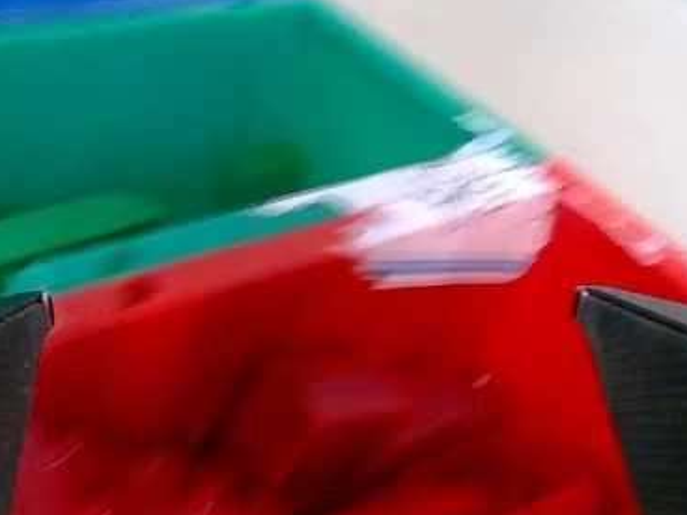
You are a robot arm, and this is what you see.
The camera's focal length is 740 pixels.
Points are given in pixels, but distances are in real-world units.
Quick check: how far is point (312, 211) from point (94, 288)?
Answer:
56 millimeters
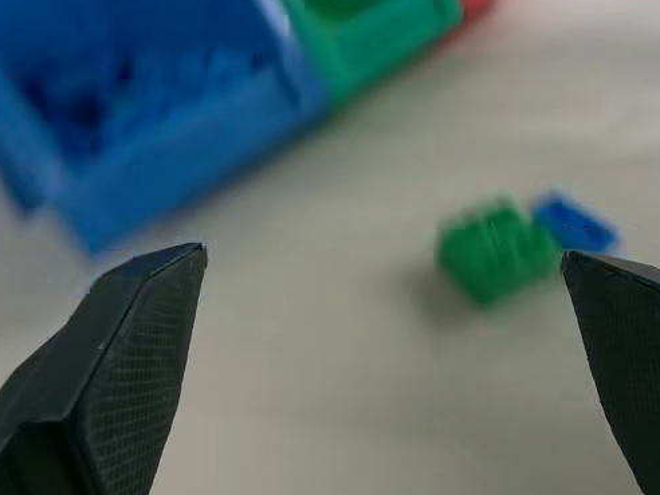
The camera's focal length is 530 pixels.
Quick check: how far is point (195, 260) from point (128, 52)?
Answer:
243 millimeters
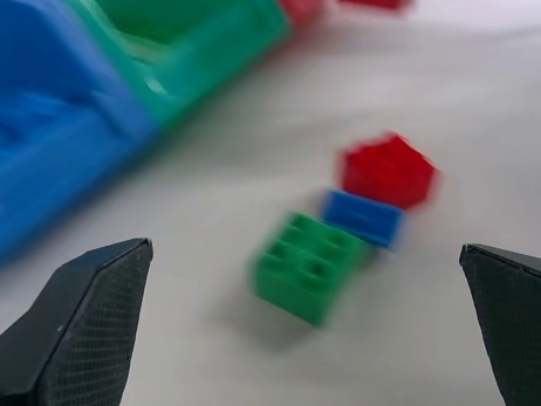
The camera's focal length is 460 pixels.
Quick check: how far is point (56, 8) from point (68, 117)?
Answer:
45 millimeters
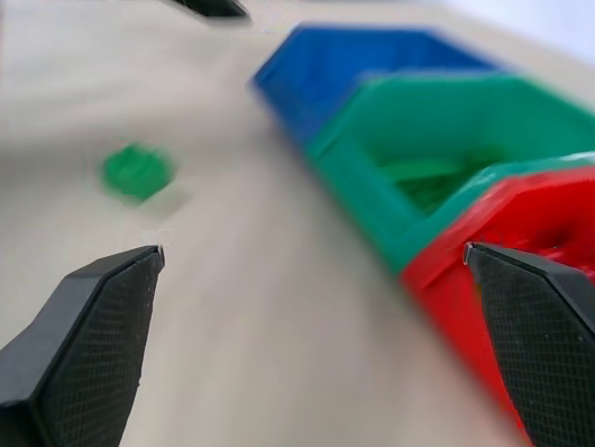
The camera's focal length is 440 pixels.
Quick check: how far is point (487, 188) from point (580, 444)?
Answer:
150 millimeters
